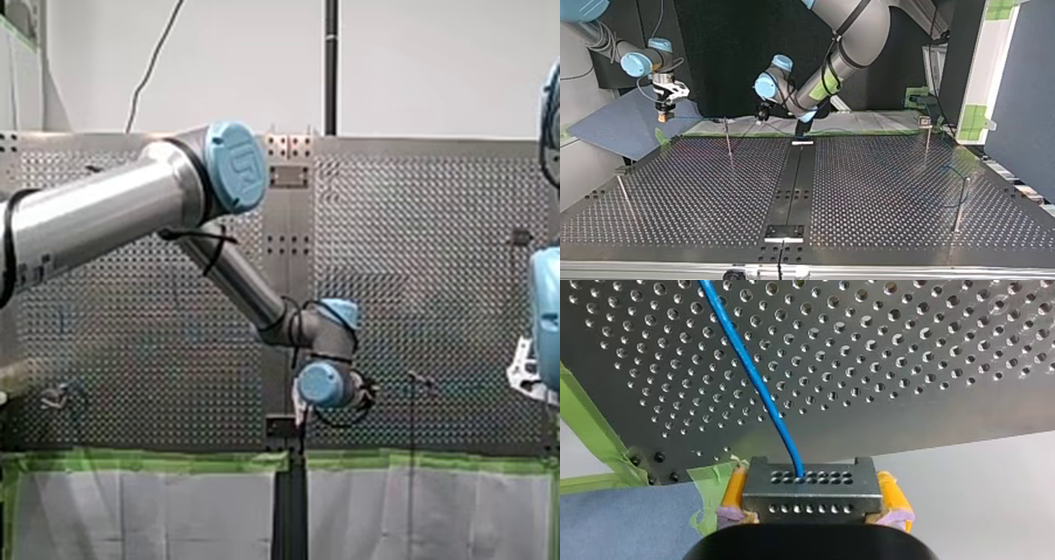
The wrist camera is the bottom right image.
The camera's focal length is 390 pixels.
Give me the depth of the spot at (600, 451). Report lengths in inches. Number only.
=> 15.9
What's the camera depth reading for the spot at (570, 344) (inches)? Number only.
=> 12.7
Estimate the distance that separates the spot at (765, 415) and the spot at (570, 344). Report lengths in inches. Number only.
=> 6.7
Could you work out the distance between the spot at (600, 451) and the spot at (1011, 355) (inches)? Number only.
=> 15.5
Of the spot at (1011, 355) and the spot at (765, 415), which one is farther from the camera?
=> spot at (765, 415)
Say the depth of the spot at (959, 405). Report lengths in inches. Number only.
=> 12.9
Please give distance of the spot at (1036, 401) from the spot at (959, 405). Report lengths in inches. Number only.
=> 2.4
